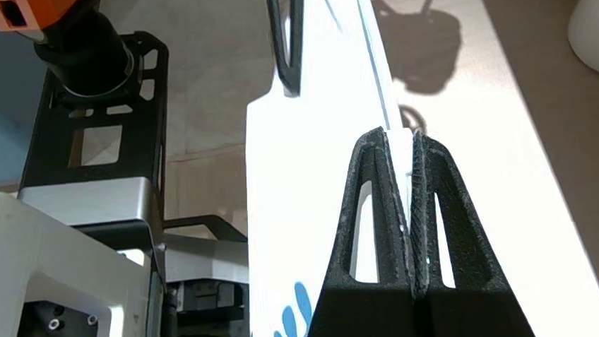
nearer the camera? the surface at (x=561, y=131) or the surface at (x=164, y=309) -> the surface at (x=561, y=131)
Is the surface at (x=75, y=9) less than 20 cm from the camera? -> no
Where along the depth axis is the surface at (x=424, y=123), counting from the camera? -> 38.1 cm
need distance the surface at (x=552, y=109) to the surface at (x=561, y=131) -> 2.3 cm
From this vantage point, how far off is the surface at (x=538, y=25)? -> 40.8 cm
